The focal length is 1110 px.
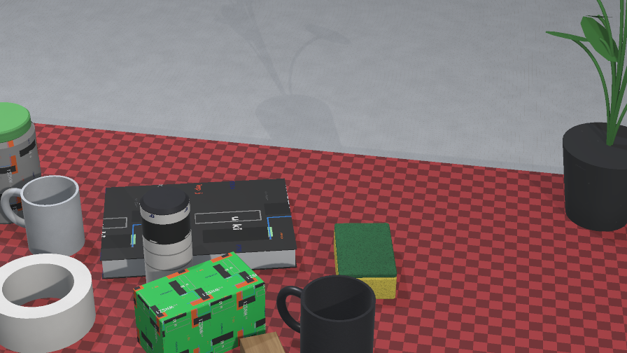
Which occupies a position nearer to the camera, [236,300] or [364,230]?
[236,300]

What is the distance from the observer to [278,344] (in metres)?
1.16

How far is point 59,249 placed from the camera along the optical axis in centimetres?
130.5

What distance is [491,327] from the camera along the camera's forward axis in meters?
1.22

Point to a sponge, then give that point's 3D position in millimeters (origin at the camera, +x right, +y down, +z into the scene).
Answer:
(367, 255), at (61, 91, 1262)

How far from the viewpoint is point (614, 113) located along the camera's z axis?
1.33 m

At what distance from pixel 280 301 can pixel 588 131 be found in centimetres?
47.2

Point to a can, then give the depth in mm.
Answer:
[166,232], 1175 mm

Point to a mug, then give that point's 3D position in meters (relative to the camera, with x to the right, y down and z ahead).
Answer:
(334,306), at (0.023, 0.138, 1.178)

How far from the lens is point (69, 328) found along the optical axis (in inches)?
46.10

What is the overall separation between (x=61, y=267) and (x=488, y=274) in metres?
0.49

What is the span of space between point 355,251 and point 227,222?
16.8cm

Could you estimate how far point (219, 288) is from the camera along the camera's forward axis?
1149 millimetres

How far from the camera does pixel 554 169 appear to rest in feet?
9.51

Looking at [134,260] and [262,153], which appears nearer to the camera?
[134,260]

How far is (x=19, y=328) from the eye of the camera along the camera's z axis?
115.2 centimetres

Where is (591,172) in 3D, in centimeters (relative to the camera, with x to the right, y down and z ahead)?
(33.2, -0.5, 132.1)

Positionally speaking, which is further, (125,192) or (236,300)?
(125,192)

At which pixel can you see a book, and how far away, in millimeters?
[215, 225], 1326 millimeters

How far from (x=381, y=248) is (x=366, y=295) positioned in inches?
5.30

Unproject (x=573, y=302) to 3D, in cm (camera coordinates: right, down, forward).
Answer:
(29.5, 14.3, 125.4)
